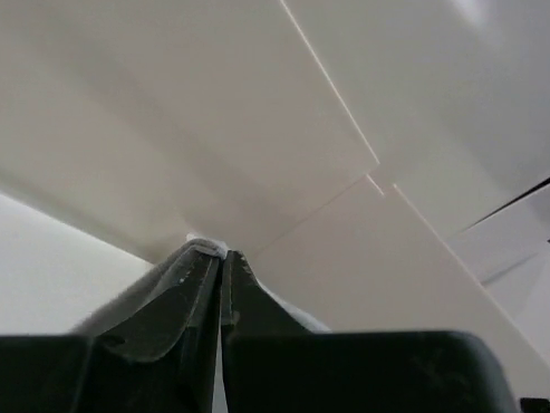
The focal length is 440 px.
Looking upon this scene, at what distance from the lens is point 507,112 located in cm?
126.8

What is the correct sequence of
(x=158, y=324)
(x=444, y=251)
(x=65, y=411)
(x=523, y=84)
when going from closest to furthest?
1. (x=65, y=411)
2. (x=158, y=324)
3. (x=444, y=251)
4. (x=523, y=84)

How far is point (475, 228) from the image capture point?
1.797 m

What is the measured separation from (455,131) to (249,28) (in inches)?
30.06

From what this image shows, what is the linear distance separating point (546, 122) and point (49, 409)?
164.5cm

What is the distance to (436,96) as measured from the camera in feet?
3.551

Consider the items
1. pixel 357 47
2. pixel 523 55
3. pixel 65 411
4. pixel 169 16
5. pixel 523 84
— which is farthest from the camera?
pixel 523 84

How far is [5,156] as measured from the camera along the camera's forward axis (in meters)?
0.667

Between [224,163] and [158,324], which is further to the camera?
[224,163]

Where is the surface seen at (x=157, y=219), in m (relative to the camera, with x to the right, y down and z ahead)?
(-0.252, 0.028, 0.914)

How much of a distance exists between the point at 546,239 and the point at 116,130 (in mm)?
2225

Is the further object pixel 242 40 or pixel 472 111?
pixel 472 111

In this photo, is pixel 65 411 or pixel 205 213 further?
pixel 205 213

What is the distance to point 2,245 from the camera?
58.9 centimetres

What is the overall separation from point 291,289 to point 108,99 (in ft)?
2.053

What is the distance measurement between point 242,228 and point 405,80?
497mm

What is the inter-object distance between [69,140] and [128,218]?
0.232 metres

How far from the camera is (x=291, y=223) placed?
1.122 metres

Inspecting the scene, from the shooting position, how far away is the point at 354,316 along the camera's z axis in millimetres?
972

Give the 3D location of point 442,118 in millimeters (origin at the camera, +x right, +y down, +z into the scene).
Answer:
(427, -225, 1159)

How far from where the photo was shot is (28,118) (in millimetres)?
639

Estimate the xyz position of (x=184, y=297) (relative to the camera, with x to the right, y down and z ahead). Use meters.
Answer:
(-0.020, 0.021, 0.097)

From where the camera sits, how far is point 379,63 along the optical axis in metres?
0.918
